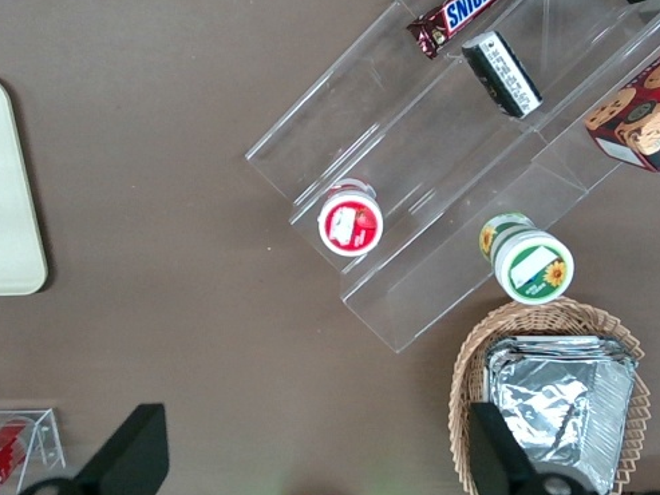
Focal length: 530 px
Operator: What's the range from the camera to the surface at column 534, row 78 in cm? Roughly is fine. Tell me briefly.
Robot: I'd say 54 centimetres.
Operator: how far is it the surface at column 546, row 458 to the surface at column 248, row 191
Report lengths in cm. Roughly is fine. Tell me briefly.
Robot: Estimated: 46 centimetres.
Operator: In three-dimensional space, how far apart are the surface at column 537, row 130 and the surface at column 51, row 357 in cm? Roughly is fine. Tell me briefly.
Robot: Just about 62 centimetres.
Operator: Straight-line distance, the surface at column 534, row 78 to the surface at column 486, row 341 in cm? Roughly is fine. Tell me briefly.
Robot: ~30 centimetres
